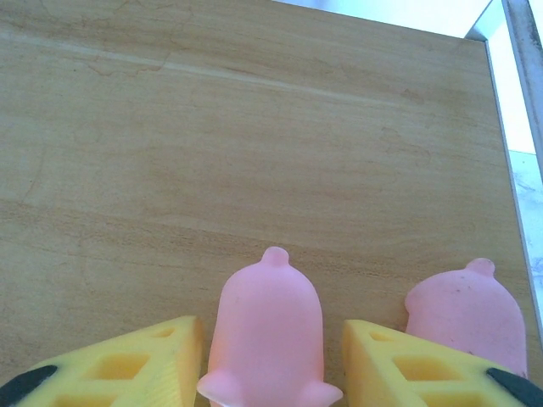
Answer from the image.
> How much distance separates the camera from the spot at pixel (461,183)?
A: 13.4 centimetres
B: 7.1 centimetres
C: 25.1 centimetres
A
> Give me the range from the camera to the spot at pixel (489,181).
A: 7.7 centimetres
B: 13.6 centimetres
B
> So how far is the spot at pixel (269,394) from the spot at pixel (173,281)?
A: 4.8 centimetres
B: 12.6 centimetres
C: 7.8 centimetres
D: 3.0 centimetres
A
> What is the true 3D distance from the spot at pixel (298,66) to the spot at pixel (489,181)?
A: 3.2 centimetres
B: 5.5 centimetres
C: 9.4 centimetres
C
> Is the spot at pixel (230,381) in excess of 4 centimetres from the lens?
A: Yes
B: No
A
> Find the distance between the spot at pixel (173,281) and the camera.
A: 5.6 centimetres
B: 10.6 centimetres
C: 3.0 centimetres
B
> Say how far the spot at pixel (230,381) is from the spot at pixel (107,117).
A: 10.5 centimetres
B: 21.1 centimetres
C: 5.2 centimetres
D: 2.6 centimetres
A
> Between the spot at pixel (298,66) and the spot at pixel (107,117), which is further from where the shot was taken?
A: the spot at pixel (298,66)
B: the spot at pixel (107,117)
A
